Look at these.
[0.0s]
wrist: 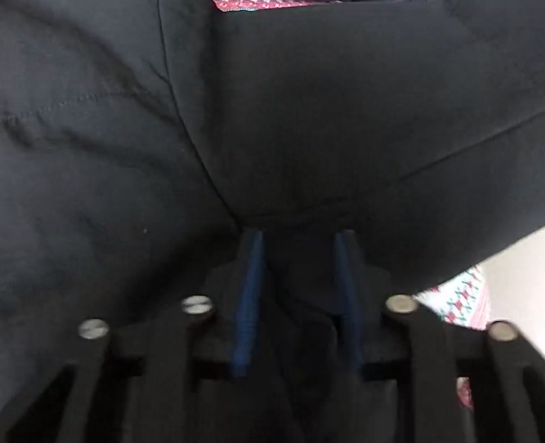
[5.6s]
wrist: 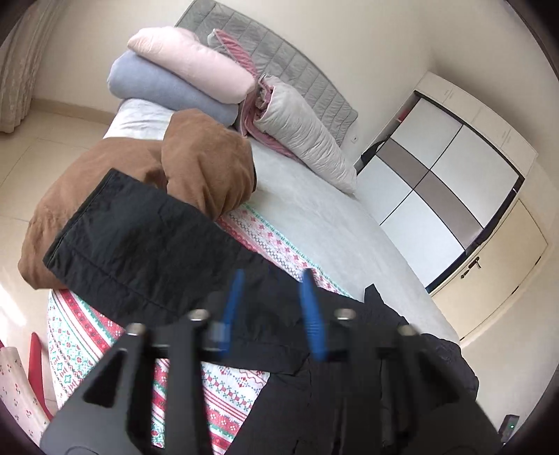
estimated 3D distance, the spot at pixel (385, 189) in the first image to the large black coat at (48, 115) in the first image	128 mm
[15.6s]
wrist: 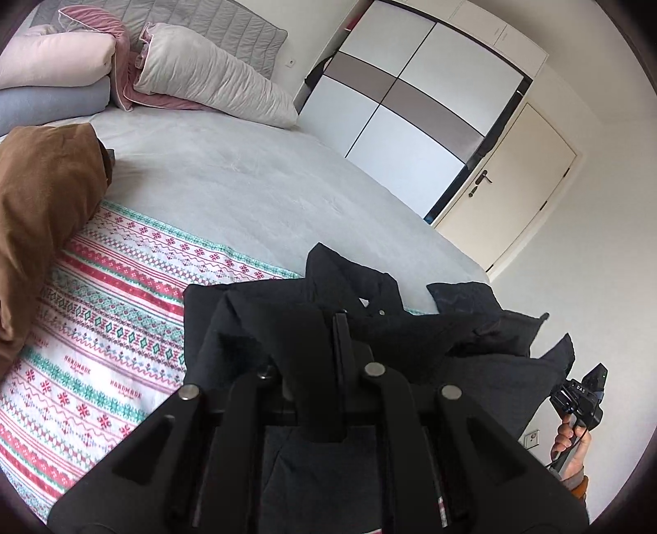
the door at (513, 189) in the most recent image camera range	1886 mm
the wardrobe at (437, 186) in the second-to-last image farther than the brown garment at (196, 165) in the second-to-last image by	1478 mm
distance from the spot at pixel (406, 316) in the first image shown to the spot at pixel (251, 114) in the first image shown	96 mm
